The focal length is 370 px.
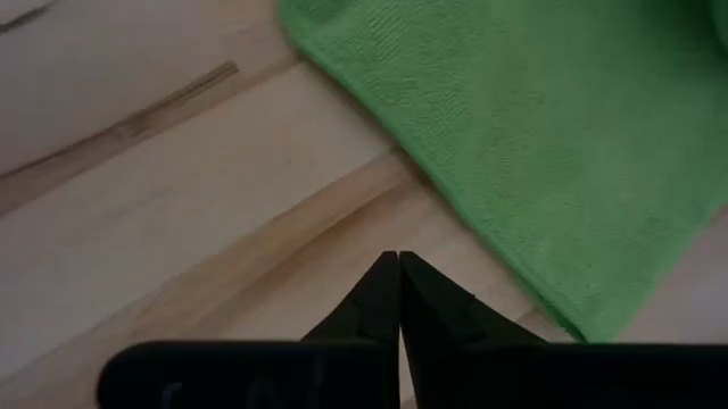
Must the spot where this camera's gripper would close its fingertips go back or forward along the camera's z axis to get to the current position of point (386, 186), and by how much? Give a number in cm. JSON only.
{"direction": "forward", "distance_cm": 3.3}

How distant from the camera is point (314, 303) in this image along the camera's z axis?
140 millimetres

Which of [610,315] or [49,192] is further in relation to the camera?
[610,315]

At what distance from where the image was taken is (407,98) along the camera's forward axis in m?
0.14

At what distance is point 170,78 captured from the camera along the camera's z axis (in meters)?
0.12

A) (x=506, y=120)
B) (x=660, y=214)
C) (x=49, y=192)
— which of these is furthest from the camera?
(x=660, y=214)

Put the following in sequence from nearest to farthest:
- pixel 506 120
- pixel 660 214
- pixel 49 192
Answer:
1. pixel 49 192
2. pixel 506 120
3. pixel 660 214

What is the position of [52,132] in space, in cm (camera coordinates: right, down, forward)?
(-10.0, -2.4, 11.6)

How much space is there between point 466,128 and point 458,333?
0.10 metres

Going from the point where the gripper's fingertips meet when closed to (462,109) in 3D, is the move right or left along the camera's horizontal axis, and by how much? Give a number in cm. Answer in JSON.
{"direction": "right", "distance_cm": 2.8}

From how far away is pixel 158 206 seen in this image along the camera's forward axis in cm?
12.5

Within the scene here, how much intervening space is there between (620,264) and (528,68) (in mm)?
101

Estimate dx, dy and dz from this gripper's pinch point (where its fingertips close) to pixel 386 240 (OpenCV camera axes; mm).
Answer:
(-3, -6, 35)

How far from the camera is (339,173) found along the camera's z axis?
137mm

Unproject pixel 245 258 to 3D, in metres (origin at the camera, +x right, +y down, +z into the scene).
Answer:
(-0.044, 0.018, 0.133)

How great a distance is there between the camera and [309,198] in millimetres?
136

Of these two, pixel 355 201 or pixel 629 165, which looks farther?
pixel 629 165

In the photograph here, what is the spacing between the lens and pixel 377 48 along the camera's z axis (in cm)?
13.5

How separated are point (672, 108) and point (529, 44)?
80 mm

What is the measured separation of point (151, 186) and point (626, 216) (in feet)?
0.65

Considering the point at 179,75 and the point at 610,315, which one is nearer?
the point at 179,75

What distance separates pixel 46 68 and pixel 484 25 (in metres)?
0.15

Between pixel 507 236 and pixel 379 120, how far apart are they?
0.239ft

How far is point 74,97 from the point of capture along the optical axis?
0.12 meters

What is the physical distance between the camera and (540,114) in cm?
15.4

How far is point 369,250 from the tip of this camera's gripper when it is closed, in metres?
0.04

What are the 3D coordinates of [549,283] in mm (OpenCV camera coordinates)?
(82, 34, 164)
